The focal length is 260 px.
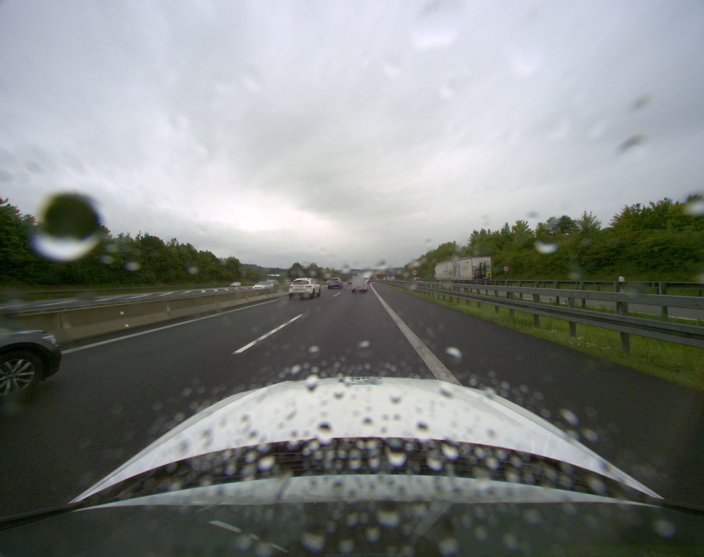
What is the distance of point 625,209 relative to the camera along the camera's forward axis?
25608 millimetres

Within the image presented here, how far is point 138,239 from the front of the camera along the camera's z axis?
182 ft

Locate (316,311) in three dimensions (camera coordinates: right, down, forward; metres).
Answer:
(-1.92, 1.60, 12.46)

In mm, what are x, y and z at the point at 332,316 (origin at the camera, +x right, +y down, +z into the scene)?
(-977, 1563, 10546)

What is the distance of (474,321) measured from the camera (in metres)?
8.97

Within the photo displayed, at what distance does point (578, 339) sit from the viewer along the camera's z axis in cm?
645

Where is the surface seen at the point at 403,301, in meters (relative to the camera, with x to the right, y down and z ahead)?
(3.04, 1.57, 17.24)

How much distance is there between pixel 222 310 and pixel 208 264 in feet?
253

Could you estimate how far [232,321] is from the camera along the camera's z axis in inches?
386

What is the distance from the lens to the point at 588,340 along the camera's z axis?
627cm

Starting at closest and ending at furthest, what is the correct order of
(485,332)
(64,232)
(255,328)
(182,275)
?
(485,332) → (255,328) → (64,232) → (182,275)

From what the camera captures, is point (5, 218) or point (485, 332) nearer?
point (485, 332)

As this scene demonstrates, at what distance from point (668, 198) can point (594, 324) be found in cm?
3064

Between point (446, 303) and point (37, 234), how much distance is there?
5329 cm

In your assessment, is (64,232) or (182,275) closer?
(64,232)

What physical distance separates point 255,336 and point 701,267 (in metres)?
27.1

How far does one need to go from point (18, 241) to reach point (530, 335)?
4956 centimetres

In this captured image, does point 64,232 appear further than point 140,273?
No

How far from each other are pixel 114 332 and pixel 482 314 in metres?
12.2

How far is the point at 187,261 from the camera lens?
68877 millimetres

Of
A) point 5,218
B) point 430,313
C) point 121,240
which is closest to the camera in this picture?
point 430,313

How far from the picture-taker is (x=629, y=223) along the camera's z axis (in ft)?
79.0

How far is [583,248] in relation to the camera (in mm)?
26189
